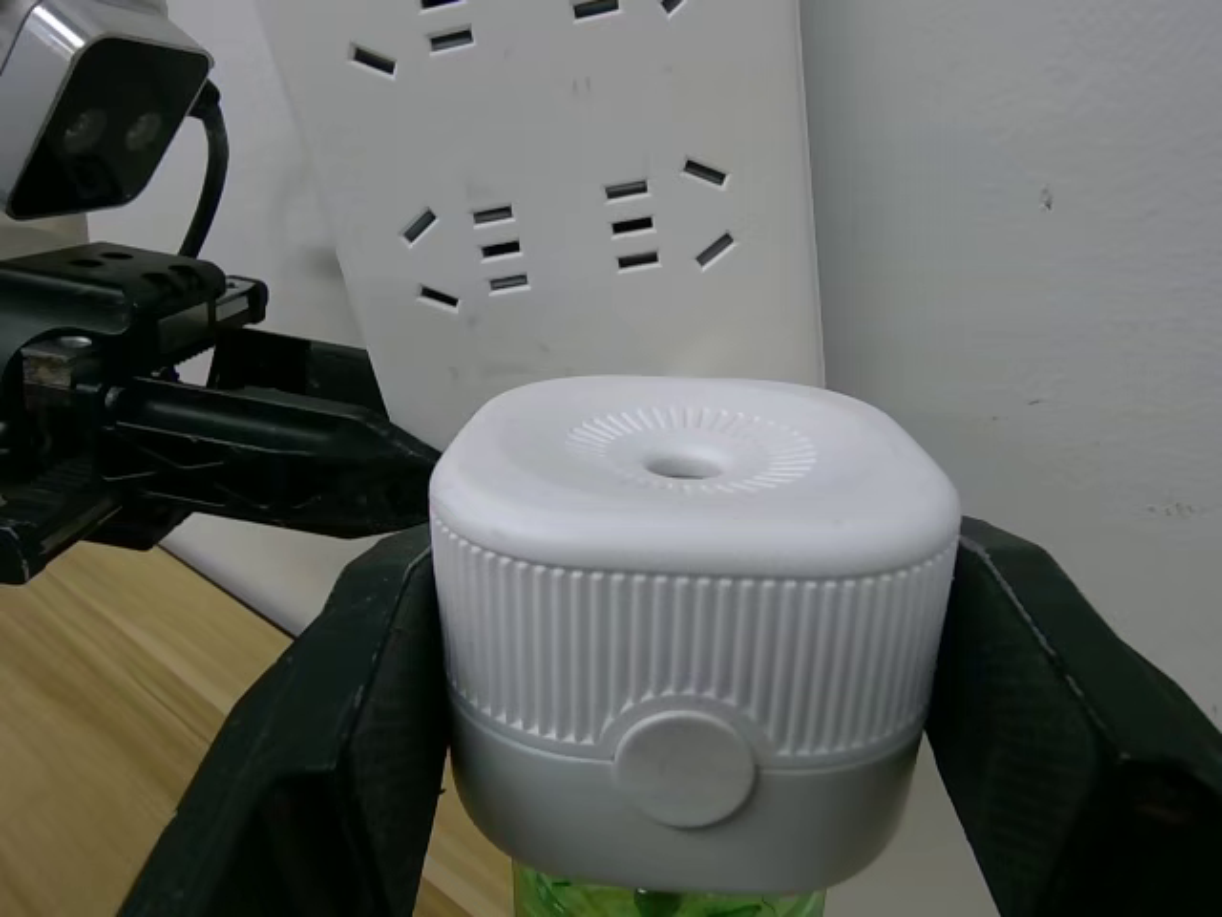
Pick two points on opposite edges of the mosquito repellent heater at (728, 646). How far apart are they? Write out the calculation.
Actual size: about 5.0 cm
Edges: (443, 646), (938, 646)
Size in pixels = 938 - 443 = 495 px
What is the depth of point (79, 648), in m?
0.446
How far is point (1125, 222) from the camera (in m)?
0.130
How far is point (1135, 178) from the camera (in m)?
0.126
